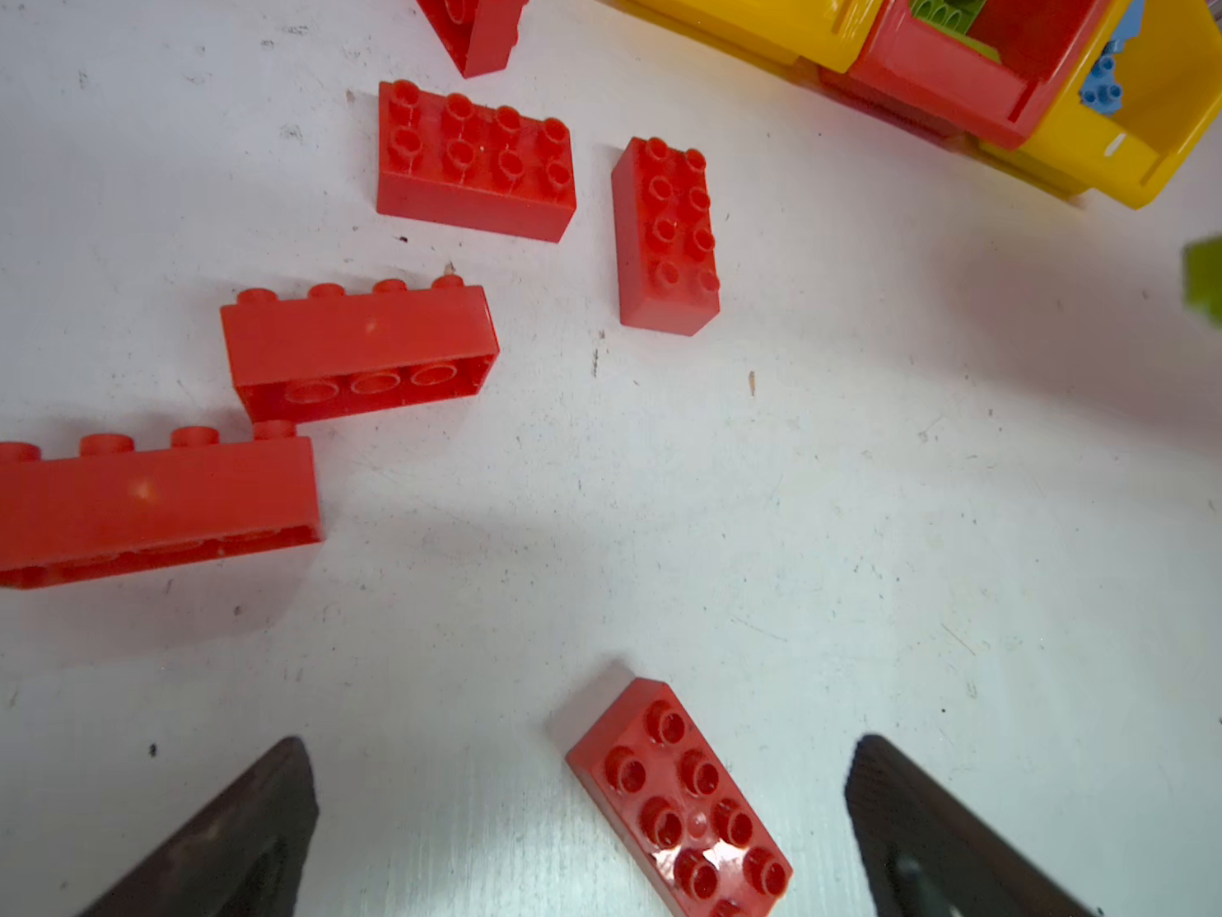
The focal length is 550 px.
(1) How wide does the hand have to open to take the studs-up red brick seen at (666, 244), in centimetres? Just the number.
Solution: 3.5
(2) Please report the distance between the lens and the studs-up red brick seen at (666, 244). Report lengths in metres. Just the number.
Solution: 0.194
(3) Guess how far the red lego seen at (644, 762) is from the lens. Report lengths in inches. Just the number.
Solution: 5.9
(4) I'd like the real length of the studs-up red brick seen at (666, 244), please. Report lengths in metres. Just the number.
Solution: 0.068
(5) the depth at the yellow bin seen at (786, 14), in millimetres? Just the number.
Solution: 238
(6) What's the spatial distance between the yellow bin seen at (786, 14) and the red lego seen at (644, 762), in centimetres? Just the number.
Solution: 28.0
